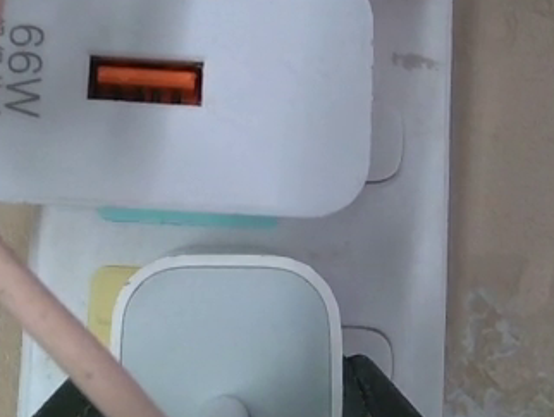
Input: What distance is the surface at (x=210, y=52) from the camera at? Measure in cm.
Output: 7.8
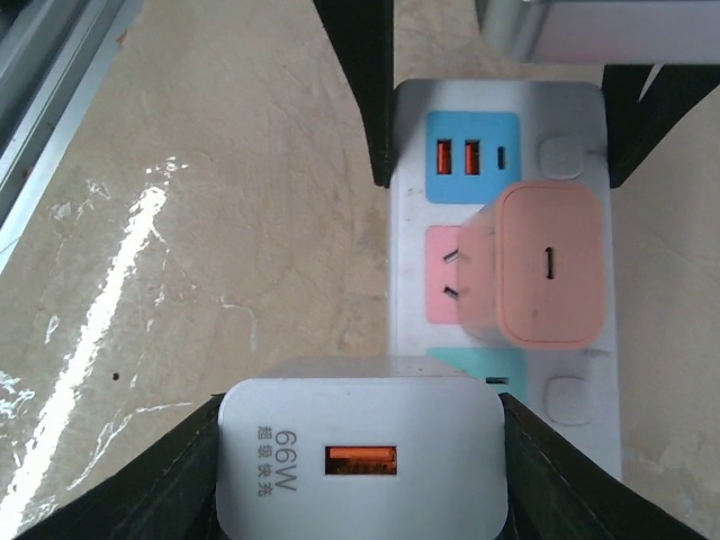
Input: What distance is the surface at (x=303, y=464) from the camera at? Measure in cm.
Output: 7.9
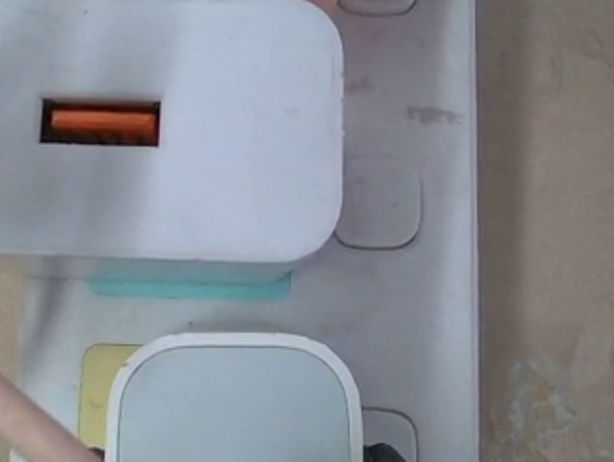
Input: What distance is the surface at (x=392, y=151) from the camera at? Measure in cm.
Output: 13.3
